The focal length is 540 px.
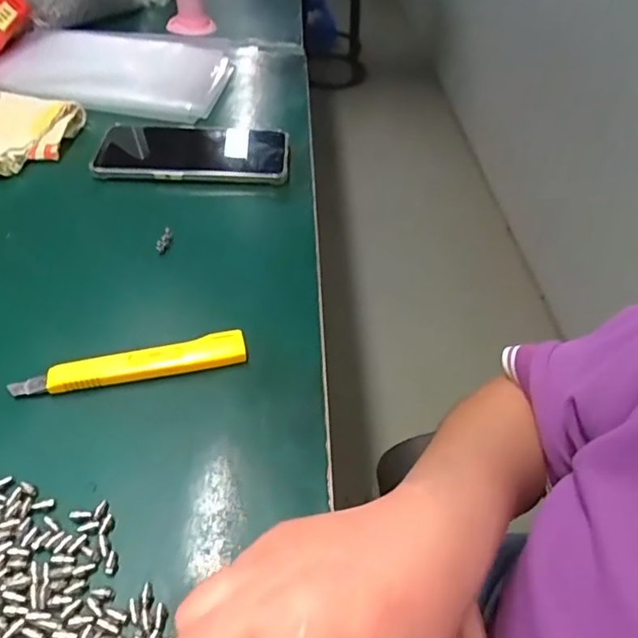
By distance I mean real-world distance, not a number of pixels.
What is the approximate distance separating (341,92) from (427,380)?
1387 millimetres

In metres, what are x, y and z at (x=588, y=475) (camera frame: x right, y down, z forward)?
(0.133, 0.077, 0.264)

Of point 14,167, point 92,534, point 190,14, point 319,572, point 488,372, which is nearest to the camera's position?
point 319,572

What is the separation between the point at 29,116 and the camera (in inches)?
19.22

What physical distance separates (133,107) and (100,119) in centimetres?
3.8

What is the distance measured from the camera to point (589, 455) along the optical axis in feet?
0.880

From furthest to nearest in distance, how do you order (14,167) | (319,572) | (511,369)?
(14,167)
(511,369)
(319,572)

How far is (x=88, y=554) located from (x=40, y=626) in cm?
3.2

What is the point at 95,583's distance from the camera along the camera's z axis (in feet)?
0.793

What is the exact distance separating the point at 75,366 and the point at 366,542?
0.198 meters

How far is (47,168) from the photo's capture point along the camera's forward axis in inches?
18.56

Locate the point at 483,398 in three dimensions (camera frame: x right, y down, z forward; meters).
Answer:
(0.109, 0.053, 0.353)

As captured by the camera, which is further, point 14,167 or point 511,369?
point 14,167

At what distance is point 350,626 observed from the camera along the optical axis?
0.601 ft

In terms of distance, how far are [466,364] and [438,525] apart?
5.838ft

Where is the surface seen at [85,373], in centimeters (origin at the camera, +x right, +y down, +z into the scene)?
(-13.6, 3.2, 31.1)

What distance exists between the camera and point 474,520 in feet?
0.773

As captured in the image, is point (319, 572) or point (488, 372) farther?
point (488, 372)

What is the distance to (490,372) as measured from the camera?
75.77 inches

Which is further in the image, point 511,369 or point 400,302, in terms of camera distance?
point 400,302

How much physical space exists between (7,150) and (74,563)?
1.209 ft

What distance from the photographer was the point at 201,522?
0.864ft

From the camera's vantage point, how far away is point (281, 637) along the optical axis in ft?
0.590
